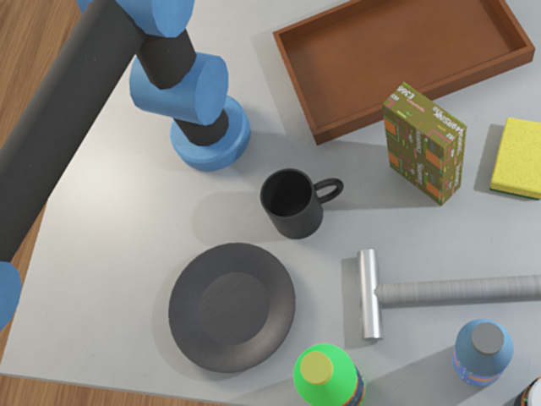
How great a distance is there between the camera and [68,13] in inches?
83.97

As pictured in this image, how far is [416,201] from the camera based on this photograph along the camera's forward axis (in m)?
0.83

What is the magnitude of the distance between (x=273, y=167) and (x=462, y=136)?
0.29 m

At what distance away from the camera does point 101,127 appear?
100.1cm

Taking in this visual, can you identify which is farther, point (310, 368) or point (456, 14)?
point (456, 14)

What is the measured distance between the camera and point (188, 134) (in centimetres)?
87.9

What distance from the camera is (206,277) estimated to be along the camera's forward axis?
851 mm

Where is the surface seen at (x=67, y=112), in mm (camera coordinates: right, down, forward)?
(-209, -94, 652)

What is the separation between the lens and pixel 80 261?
91.4 cm

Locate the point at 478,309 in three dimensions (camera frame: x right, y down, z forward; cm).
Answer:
(25.1, 12.8, 76.3)

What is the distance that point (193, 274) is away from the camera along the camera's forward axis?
85.1 centimetres

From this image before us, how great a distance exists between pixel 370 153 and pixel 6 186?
47.2cm

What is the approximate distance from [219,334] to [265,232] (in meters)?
0.15

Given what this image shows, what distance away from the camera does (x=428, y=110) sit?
2.294ft

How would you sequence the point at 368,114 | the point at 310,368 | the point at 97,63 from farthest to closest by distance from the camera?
the point at 368,114
the point at 97,63
the point at 310,368

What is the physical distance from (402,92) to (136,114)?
45.6 cm

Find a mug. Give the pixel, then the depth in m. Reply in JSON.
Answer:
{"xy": [294, 198], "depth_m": 0.872}

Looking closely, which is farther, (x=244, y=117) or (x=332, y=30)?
(x=332, y=30)

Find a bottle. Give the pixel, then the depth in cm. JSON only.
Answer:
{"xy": [482, 352], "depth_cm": 60.7}
